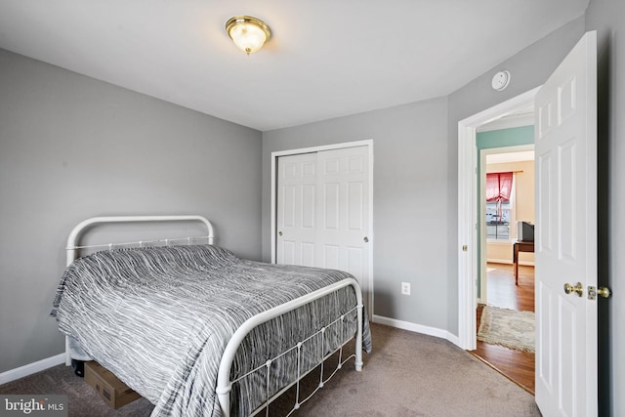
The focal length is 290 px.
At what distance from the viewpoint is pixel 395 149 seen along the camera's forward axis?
10.6ft

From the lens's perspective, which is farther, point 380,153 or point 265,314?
point 380,153

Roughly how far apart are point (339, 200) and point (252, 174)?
1350 millimetres

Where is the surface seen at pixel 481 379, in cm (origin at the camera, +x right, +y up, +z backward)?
(129, -130, -221)

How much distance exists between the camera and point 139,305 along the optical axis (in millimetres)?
1693

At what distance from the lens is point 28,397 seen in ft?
6.18

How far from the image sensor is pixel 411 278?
312 cm

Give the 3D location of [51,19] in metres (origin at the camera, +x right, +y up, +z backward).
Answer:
(-1.59, 1.15, -1.76)

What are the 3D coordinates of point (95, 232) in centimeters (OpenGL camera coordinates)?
(-189, -21, -252)

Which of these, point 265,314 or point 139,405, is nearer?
point 265,314

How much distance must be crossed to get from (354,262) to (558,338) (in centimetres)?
215

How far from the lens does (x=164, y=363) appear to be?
1369mm

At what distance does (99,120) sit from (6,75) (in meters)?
0.60

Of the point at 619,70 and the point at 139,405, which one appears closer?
the point at 619,70

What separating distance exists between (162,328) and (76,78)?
7.59 ft

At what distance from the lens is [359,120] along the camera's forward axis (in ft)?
11.4

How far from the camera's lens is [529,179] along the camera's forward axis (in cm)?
657

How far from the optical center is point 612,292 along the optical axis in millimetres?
1300

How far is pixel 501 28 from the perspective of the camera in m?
1.85

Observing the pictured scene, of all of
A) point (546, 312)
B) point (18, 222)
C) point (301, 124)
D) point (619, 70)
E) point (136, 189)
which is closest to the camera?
point (619, 70)

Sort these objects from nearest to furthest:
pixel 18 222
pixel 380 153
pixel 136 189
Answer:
1. pixel 18 222
2. pixel 136 189
3. pixel 380 153

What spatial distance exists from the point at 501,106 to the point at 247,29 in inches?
76.5

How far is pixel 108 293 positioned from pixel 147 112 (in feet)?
6.11
